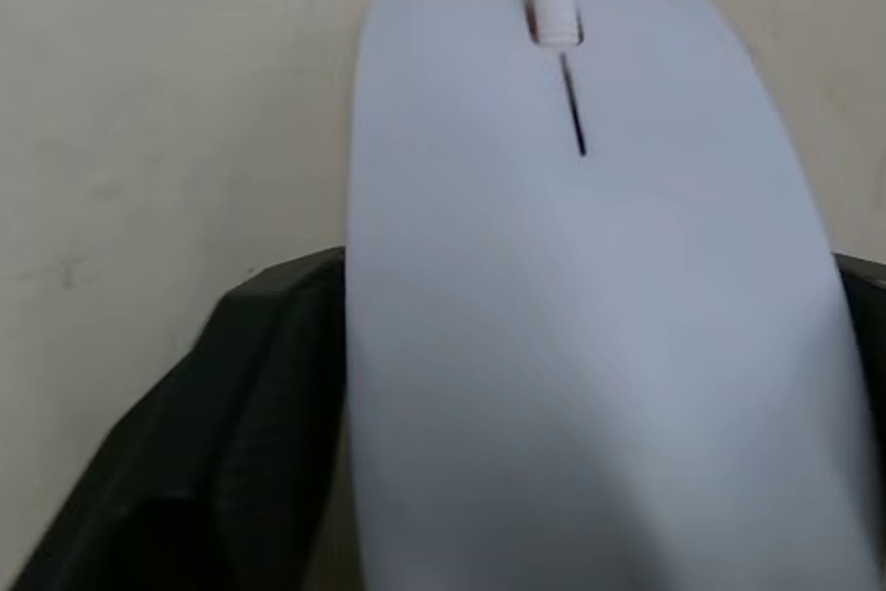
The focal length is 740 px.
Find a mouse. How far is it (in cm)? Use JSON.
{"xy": [612, 434], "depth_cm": 7.1}
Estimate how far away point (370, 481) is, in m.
0.074
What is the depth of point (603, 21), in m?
0.115
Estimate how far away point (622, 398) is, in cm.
7.2
